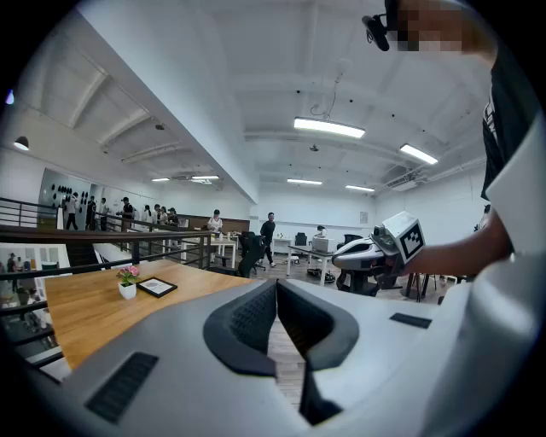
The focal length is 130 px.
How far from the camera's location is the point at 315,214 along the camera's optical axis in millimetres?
5217

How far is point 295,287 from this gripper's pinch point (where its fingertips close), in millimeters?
20

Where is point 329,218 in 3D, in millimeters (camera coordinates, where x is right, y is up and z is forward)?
(2362, -85, 5194)

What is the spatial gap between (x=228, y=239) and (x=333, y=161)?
392.1 cm

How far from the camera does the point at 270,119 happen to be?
95.59 inches

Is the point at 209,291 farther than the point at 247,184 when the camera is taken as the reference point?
No

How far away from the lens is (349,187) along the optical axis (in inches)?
168.50

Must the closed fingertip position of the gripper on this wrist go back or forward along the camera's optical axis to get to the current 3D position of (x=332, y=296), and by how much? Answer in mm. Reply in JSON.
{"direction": "back", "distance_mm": 41}

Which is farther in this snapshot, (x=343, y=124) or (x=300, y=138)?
(x=300, y=138)

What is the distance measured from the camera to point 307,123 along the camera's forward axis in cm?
173.3

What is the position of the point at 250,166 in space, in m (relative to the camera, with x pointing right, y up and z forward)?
(-0.732, 1.554, 3.793)

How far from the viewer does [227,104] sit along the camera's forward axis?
1.791m

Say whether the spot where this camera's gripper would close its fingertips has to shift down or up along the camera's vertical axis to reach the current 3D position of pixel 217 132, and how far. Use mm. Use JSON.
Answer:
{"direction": "up", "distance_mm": 1390}

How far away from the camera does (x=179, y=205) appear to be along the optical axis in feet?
17.239

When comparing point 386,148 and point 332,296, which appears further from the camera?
point 386,148

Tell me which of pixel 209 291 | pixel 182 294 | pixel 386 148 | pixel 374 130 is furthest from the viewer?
pixel 386 148

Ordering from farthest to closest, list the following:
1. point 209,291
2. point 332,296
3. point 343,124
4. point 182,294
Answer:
1. point 343,124
2. point 209,291
3. point 182,294
4. point 332,296

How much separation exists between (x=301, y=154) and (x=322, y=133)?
3.293 feet

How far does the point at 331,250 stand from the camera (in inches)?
94.94

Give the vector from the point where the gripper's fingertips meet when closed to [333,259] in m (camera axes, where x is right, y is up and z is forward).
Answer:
(0.122, -0.038, 0.147)

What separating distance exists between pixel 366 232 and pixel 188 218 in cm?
811.6

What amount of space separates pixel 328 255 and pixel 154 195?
7981 millimetres

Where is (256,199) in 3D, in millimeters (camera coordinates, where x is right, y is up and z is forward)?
(-700, 700, 5019)

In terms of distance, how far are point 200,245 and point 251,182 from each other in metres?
2.732

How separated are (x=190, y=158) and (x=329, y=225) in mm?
6005

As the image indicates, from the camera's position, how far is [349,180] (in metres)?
4.702

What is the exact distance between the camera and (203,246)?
1962 mm
